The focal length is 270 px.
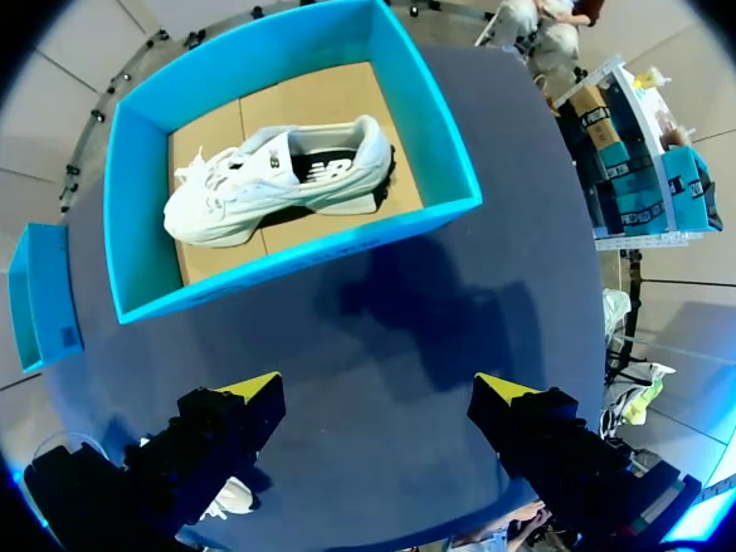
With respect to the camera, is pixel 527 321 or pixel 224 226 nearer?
pixel 224 226

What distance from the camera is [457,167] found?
0.205 meters

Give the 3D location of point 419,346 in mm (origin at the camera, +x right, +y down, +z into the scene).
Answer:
(68, 93, 337)

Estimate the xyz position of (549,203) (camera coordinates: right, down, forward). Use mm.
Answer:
(289, -120, 342)

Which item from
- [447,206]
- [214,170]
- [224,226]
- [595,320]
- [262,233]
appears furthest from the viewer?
[595,320]

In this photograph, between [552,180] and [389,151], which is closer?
[389,151]

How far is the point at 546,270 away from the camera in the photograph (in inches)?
13.52

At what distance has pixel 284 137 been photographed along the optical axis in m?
0.208

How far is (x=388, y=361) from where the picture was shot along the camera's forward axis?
33.6 centimetres

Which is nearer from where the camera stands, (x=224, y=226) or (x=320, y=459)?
(x=224, y=226)

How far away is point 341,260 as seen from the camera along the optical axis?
331 mm

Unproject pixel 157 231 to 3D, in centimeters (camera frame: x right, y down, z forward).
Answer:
(-29.1, -6.2, 27.8)

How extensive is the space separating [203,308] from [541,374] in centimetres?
53.5

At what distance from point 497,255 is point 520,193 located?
0.358 ft

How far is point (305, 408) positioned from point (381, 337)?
151 mm

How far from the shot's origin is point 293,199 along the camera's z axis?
0.238 metres

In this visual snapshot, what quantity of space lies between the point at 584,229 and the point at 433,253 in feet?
0.981

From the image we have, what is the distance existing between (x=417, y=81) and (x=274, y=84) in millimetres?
242

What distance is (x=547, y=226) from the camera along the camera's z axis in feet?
1.123

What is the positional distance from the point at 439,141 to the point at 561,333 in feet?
1.189

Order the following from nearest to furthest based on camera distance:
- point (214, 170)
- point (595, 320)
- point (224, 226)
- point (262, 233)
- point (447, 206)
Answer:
point (447, 206)
point (214, 170)
point (224, 226)
point (262, 233)
point (595, 320)

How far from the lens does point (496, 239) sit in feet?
1.111

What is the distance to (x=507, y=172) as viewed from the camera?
33.8cm
